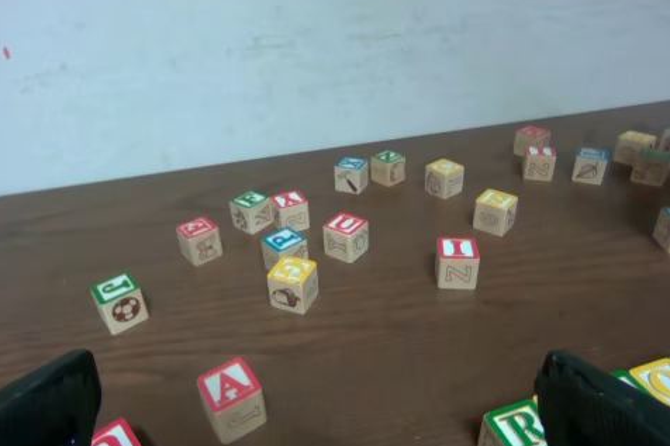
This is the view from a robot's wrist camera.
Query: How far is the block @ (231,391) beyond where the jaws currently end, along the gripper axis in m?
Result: 0.118
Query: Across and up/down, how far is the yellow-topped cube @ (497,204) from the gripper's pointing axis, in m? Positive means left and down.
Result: -0.166, 0.104
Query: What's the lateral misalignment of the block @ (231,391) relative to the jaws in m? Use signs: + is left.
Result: 0.047
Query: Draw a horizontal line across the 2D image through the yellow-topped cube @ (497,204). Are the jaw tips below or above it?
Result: below
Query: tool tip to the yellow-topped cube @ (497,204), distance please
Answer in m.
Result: 0.365
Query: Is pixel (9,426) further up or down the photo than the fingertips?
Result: down
